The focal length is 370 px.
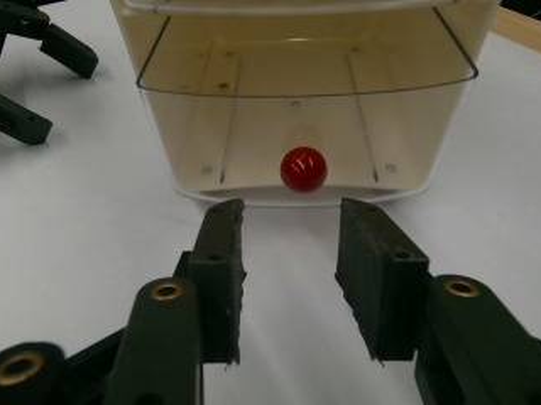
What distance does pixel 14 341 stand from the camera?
152 mm

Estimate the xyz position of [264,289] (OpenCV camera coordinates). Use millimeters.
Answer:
(-3, 39, 166)

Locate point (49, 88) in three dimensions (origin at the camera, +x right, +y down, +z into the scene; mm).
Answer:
(-174, -90, 283)

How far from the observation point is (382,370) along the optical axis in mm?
142

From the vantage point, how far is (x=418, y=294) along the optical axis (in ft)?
0.244

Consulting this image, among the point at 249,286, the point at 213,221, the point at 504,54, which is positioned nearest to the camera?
the point at 213,221

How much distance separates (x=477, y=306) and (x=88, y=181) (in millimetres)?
209

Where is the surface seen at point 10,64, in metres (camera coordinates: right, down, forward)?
(-0.225, -0.119, 0.309)

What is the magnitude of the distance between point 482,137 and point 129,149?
0.222 metres

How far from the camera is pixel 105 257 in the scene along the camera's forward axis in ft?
0.586

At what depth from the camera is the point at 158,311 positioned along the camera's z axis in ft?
0.206

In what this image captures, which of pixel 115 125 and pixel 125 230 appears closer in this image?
pixel 125 230

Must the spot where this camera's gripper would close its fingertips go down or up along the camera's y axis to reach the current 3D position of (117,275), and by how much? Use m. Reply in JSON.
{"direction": "down", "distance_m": 0.028}

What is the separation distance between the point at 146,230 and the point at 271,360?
0.092 metres

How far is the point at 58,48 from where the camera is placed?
0.896ft

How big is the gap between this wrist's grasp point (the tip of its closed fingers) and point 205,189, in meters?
0.082

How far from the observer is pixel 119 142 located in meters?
0.237

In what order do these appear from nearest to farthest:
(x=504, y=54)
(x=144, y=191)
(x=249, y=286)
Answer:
(x=249, y=286) < (x=144, y=191) < (x=504, y=54)

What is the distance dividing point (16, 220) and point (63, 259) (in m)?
0.044

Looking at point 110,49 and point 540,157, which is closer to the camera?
point 540,157

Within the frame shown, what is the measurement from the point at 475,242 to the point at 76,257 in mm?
195

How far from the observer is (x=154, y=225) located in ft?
0.627

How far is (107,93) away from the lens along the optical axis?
0.275 metres

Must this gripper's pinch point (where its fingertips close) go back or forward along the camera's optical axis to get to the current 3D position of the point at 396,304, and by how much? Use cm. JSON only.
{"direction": "back", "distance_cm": 3.7}

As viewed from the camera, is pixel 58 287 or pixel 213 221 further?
pixel 58 287

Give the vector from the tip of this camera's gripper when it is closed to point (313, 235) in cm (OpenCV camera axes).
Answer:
(1.6, 1.0, 7.2)

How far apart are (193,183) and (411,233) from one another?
0.111 metres
